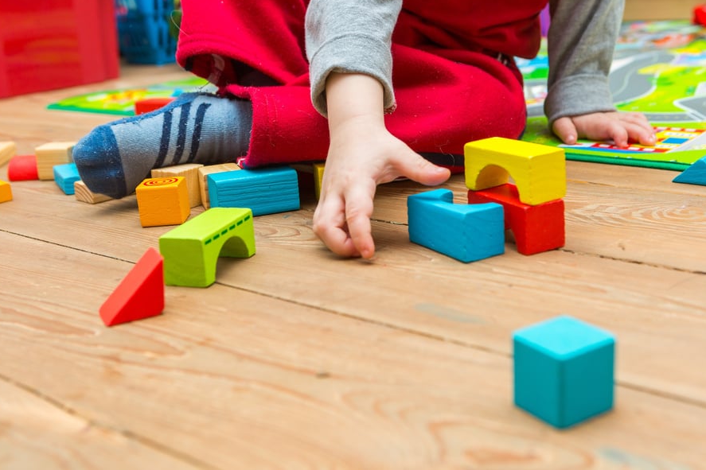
**Question:** How far from the camera would you say the red rectangular block seen at <526, 219> is in mm?
**Answer:** Roughly 688mm.

**Question:** how far away is the turquoise cube block seen at <563, 370> from the camera in this shot
Use mm.
**Answer:** Its depth is about 517mm.

**Question:** How far is the turquoise cube block seen at <563, 370> away from the point at <146, 302> in mm?
**Answer:** roughly 223mm

**Question:** Determine the distance from the blue striped sock seen at <163, 141> to the yellow arch block seen at <516, 165>. Use mm.
**Answer:** I'd say 268mm.

**Question:** I want to know how far the point at <542, 304> is from the camera. Use mm.
**Answer:** Maybe 628mm.

**Question:** Find the depth of the yellow arch block seen at <516, 165>. Use mm.
**Answer:** It's 686mm away.

**Question:** For the log: distance between the green arch block seen at <206, 245> and the red rectangular block seen at <526, 219> in mm?
**Answer:** Straight line: 172mm.

